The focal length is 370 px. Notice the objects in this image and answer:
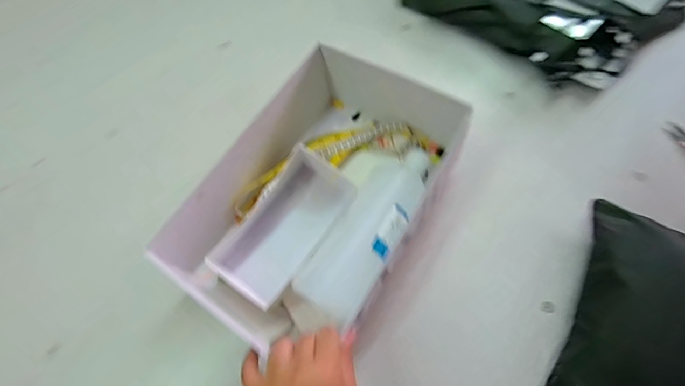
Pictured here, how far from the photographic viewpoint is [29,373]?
488 millimetres

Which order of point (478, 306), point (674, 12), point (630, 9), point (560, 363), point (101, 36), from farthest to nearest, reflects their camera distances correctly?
point (101, 36), point (674, 12), point (630, 9), point (478, 306), point (560, 363)

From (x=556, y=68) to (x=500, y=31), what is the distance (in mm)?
107

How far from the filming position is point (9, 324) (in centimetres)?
52.2

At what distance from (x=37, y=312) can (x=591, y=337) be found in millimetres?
750

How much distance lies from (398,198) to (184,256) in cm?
25.8

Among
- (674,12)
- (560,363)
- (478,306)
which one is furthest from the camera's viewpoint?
(674,12)

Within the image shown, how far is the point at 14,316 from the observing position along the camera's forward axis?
20.85 inches

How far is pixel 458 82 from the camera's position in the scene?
2.072 ft

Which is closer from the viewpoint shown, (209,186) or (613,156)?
(209,186)

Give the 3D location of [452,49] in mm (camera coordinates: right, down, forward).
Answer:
(191, -249, 634)

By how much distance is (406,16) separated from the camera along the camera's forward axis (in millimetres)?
667

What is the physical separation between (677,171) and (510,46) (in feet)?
1.04

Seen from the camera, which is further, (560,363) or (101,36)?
(101,36)

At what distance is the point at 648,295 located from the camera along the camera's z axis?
0.43 meters

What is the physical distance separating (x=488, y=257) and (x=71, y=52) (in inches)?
32.63

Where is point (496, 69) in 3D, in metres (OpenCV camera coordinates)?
(0.259, -0.207, 0.612)

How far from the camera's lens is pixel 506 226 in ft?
1.77

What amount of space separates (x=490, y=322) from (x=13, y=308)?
683 millimetres

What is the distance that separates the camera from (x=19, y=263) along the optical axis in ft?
1.86

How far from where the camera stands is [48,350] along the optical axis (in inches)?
20.36

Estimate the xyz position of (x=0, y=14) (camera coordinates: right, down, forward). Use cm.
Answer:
(-63.1, -32.8, 67.3)

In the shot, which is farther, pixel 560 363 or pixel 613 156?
pixel 613 156
